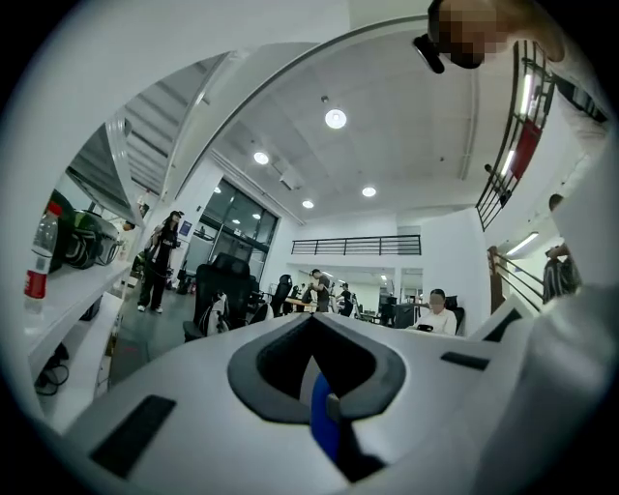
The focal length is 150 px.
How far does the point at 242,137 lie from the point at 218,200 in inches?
102.33

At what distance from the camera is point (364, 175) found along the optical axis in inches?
212.87

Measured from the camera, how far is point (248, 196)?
6.155m

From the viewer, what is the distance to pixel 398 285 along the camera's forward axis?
450.3cm

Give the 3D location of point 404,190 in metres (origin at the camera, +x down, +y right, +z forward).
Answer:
(-2.223, 4.114, 5.481)

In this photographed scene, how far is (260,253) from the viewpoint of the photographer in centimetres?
659.7

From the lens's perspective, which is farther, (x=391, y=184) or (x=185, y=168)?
(x=391, y=184)

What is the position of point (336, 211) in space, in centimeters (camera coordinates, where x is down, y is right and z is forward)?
(-167.4, 142.6, 769.4)

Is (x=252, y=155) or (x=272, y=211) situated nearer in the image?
(x=252, y=155)

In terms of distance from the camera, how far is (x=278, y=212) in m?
7.143

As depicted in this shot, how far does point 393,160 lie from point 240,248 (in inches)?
272.12

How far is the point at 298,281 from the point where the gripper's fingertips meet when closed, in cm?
794.2

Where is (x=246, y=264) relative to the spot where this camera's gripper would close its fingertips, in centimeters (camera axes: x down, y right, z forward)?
(15.0, -58.9, 115.7)

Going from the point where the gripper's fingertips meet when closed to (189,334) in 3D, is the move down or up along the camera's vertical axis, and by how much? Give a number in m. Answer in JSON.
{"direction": "down", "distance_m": 0.409}

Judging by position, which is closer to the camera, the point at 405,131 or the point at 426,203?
the point at 405,131

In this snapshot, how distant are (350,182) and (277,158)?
10.602ft

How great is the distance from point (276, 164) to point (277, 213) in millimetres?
2428

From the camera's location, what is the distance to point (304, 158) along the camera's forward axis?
527.0cm

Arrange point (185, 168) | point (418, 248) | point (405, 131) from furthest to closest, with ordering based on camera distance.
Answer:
point (418, 248) → point (405, 131) → point (185, 168)

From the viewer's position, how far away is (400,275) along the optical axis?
4.645 meters

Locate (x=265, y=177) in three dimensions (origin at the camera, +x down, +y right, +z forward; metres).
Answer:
(-2.895, -1.964, 6.052)

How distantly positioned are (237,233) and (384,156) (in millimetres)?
6410

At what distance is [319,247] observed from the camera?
7.027 meters

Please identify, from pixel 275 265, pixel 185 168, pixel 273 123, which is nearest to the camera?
pixel 185 168

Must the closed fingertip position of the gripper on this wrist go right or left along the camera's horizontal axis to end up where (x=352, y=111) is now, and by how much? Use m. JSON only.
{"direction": "right", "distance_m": 1.262}

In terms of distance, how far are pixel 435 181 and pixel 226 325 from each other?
7365 mm

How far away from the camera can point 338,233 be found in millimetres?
6914
